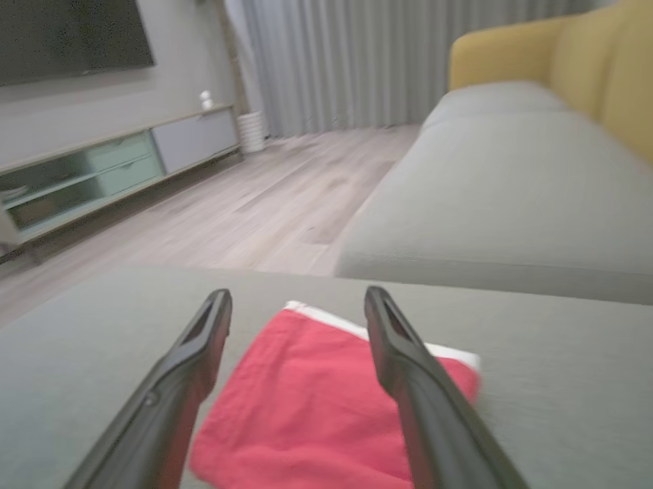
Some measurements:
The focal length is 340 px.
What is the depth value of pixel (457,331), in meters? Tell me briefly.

The image puts pixel (457,331) at a depth of 0.32m.

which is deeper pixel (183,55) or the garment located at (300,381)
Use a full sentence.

From the camera's viewpoint, the farther of pixel (183,55) and the garment located at (300,381) is pixel (183,55).

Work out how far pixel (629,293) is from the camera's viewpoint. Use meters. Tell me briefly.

In this image, the depth of pixel (629,293) is roughly 0.45m.

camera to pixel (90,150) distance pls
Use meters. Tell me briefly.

Along the camera's viewing axis, pixel (90,150) is 1.82m out.

